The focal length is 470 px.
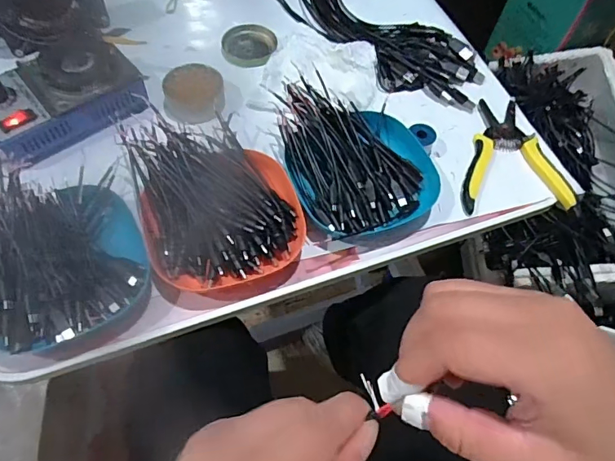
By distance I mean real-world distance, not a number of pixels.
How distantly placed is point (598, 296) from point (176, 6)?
2.251 feet

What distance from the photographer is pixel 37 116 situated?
44.7 centimetres

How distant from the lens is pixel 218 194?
418mm

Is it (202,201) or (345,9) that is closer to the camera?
(202,201)

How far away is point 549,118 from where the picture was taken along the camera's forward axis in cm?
76.0

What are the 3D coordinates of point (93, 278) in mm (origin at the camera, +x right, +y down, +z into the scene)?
(-180, 41, 392)

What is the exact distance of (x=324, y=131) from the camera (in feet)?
1.500

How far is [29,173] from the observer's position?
1.373ft

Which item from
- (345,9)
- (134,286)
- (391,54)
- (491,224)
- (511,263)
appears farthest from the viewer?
(511,263)

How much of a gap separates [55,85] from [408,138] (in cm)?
35.9

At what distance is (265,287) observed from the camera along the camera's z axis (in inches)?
16.33

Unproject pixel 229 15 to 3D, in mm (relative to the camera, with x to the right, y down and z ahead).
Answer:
(-100, -277, 599)

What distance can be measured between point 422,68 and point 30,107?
0.423 m

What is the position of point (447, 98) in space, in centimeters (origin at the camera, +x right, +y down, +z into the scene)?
(16.2, -15.3, 54.1)

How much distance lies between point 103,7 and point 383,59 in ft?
1.127

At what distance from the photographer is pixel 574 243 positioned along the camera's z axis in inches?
26.88

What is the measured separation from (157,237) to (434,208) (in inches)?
10.53

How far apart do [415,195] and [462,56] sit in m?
0.212

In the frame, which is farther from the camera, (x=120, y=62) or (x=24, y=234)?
(x=120, y=62)

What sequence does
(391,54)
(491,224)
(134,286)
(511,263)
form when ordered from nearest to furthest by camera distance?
1. (134,286)
2. (491,224)
3. (391,54)
4. (511,263)

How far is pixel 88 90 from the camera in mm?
469

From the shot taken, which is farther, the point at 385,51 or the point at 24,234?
the point at 385,51

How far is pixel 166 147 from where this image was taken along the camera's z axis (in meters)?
0.429
